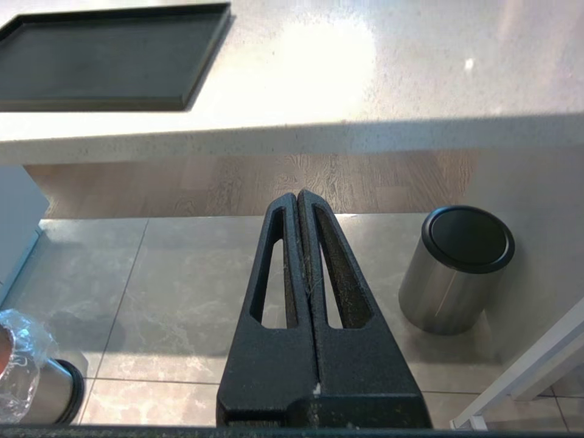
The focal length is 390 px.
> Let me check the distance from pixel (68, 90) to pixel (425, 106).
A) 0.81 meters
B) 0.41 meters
B
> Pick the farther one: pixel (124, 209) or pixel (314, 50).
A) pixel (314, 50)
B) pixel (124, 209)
B
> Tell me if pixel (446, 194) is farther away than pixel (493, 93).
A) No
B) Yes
B
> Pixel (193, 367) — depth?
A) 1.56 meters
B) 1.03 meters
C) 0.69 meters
B
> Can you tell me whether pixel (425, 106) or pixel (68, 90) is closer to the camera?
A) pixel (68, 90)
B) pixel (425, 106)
B
